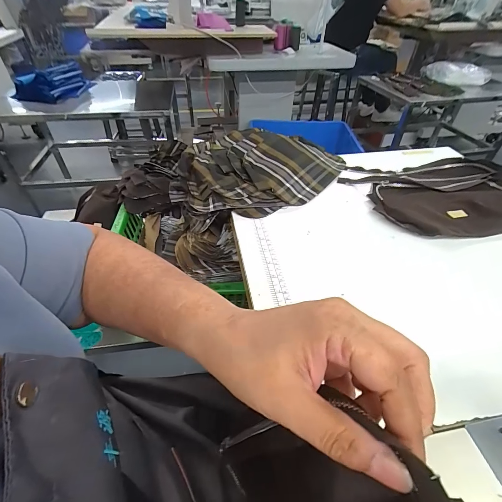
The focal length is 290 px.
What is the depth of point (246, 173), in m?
0.502
